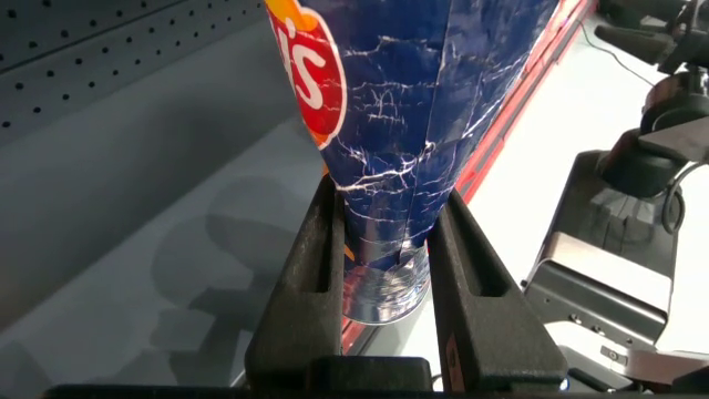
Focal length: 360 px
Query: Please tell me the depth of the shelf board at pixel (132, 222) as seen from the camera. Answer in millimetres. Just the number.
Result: 274
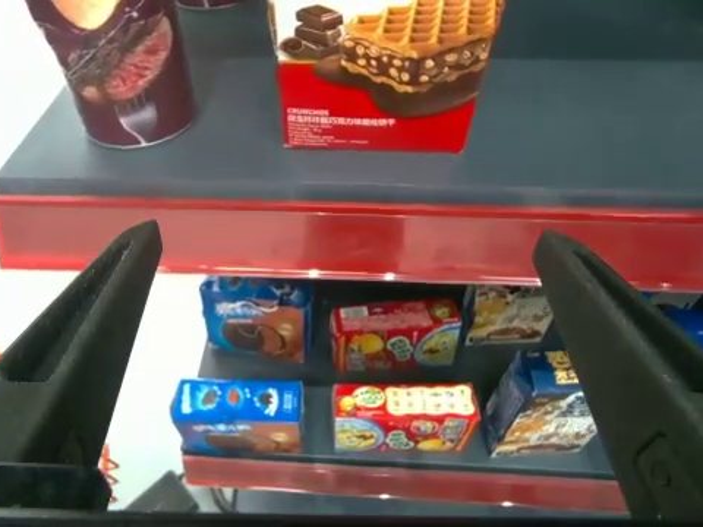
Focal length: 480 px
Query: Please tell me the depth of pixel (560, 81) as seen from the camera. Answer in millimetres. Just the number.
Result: 310
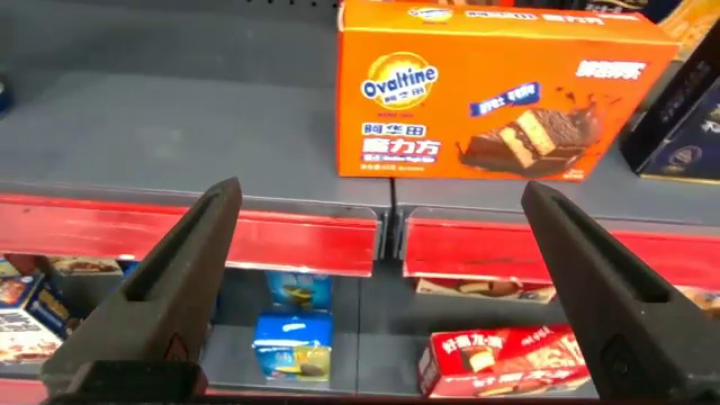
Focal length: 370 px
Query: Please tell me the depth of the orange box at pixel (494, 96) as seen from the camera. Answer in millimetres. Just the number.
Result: 209
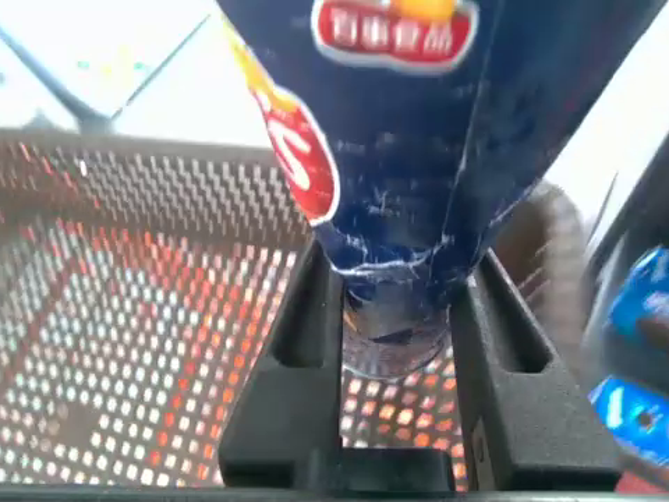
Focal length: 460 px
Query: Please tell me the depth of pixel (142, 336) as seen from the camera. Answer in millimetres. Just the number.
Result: 318
